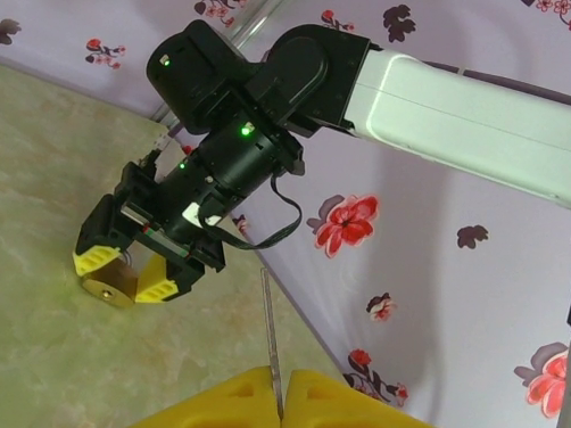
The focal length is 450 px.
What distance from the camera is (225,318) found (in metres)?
0.510

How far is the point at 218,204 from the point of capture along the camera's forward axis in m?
0.339

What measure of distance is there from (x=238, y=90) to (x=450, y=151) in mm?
153

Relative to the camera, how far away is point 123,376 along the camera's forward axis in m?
0.342

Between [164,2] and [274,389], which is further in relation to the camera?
[164,2]

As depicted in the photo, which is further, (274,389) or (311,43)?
(311,43)

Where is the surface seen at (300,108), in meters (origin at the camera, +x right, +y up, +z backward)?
(0.010, 0.072, -0.310)

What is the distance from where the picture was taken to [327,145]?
720mm

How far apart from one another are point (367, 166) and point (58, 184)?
0.436 m

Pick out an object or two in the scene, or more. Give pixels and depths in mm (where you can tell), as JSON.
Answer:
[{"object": "padlock", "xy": [109, 285], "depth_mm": 376}, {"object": "thin metal key", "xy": [272, 331]}]

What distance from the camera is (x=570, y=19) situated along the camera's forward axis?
60.2 centimetres

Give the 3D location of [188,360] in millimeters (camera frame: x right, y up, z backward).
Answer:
(-91, -136, -411)

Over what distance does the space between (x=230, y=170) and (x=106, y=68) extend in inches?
17.74

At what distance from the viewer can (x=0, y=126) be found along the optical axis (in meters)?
0.440

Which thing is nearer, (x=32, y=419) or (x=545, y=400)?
(x=32, y=419)

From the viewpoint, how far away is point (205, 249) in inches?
14.34

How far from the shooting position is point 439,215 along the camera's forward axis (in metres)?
0.650

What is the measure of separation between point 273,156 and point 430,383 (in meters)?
0.474
